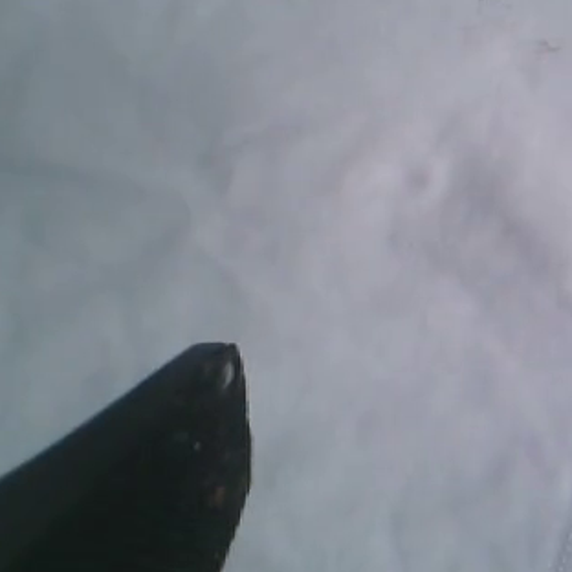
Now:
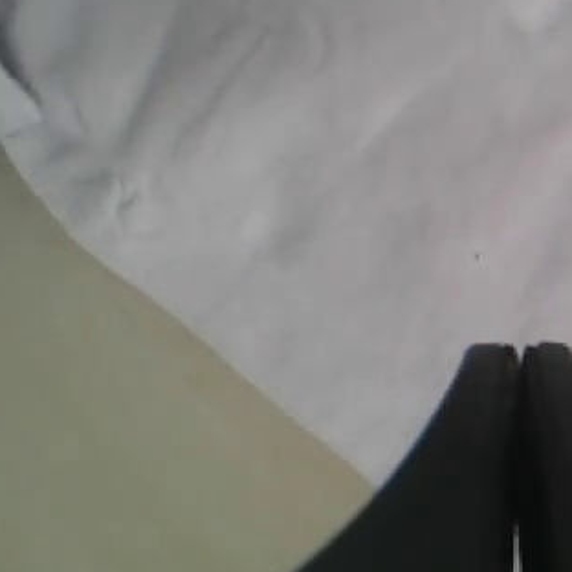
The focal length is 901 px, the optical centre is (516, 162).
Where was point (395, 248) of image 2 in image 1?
out of view
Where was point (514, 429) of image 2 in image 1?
on the gripper
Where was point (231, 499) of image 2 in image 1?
out of view
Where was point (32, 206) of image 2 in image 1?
out of view
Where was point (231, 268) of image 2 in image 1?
out of view
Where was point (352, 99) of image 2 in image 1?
out of view
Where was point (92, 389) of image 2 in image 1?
out of view
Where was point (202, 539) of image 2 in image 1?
out of view
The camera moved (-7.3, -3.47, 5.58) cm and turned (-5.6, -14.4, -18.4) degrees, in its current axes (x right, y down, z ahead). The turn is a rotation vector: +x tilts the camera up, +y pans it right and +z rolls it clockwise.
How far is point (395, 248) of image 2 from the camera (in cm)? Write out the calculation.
Same point in image 1: out of view, so can't triangulate
Depth ≈ 23.3 cm
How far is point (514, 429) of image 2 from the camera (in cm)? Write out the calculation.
Same point in image 1: it moves with the camera, so can't triangulate
Depth ≈ 9.5 cm
